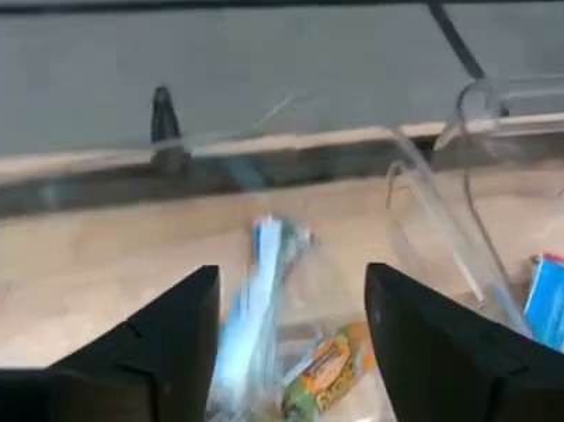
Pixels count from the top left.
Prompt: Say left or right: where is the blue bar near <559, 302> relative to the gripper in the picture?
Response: right

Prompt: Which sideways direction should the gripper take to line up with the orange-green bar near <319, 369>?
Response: right

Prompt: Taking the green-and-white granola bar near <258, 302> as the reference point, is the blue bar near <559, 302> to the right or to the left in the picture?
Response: right

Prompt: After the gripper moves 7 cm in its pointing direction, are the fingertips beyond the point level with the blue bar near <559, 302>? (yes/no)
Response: no

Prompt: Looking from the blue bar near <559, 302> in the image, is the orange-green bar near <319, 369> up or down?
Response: down

